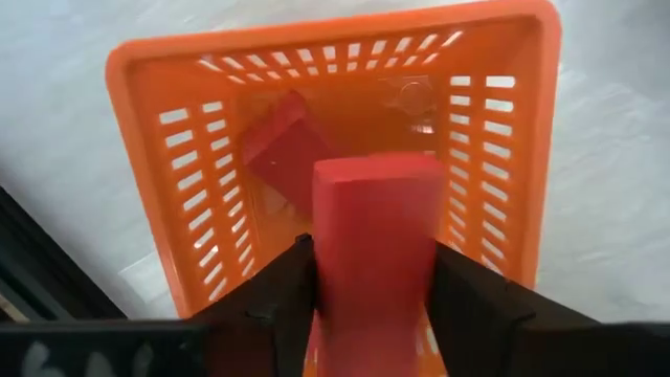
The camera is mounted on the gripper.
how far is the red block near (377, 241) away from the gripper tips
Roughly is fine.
Looks like 3 cm.
